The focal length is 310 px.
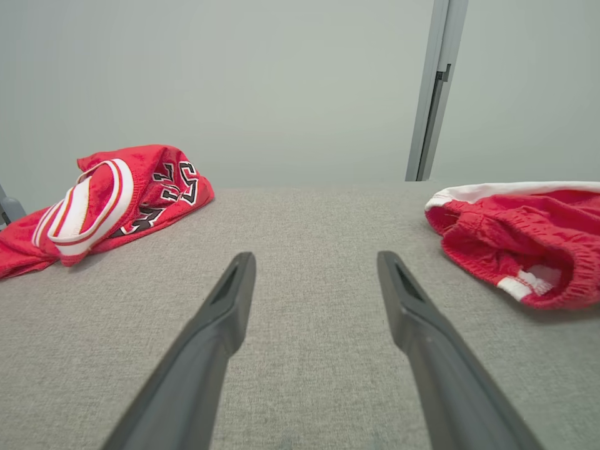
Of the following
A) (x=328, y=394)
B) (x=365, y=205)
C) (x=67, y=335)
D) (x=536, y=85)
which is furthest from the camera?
(x=536, y=85)

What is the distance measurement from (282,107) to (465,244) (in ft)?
1.62

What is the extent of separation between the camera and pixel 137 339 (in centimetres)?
21.4

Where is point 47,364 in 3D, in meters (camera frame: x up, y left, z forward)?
(-0.089, 0.161, 0.203)

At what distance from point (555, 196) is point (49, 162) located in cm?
89.4

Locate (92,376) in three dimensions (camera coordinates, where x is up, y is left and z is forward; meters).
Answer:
(-0.092, 0.126, 0.194)

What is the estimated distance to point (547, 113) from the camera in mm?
645

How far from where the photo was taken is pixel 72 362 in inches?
7.97

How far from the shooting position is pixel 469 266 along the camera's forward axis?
0.24 m

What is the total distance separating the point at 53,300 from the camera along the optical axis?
25.5 centimetres

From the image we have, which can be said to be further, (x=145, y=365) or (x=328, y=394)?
(x=145, y=365)

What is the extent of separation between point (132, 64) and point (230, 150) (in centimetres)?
23.7

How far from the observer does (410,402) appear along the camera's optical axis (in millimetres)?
167

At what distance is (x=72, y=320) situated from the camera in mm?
233

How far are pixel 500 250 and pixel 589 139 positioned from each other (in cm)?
72.7

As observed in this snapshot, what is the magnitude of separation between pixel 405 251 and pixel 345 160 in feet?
1.50

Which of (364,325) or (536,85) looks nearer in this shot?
(364,325)

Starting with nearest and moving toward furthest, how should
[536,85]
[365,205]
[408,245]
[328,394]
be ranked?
[328,394] → [408,245] → [365,205] → [536,85]

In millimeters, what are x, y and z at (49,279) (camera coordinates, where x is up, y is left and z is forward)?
(-48, 218, 279)

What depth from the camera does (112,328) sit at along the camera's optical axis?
0.733ft

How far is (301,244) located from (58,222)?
0.21 m

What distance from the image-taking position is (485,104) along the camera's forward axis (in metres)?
0.64

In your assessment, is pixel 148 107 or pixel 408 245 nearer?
pixel 408 245
